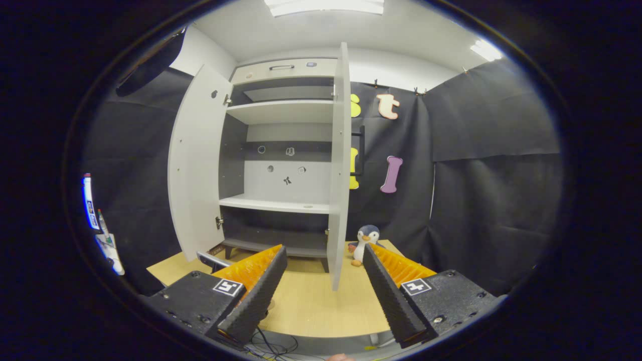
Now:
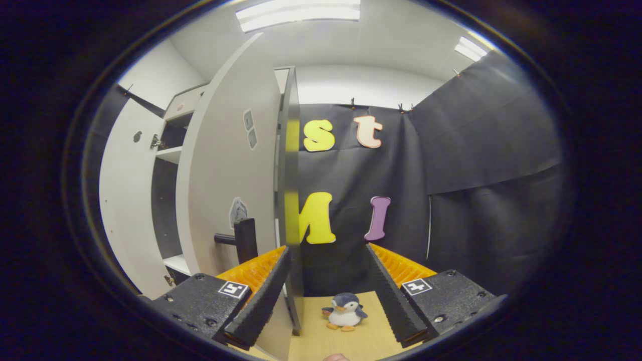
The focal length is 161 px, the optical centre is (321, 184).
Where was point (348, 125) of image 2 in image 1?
[372, 99]
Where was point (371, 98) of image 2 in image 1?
[388, 78]
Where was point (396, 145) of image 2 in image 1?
[410, 119]
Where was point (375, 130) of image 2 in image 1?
[393, 106]
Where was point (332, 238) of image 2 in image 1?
[356, 185]
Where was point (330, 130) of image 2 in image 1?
[357, 102]
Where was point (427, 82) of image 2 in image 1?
[442, 71]
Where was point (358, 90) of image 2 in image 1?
[376, 71]
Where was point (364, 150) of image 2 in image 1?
[384, 120]
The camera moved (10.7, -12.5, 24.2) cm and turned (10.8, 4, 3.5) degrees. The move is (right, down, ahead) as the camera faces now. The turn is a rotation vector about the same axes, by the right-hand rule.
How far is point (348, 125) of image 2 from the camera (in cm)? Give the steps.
Match in image 1: (372, 99)
Lens distortion: too large to triangulate
Estimated depth ≈ 96.6 cm
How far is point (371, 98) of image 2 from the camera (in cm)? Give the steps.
Match in image 1: (388, 78)
Lens distortion: too large to triangulate
Estimated depth ≈ 105.7 cm
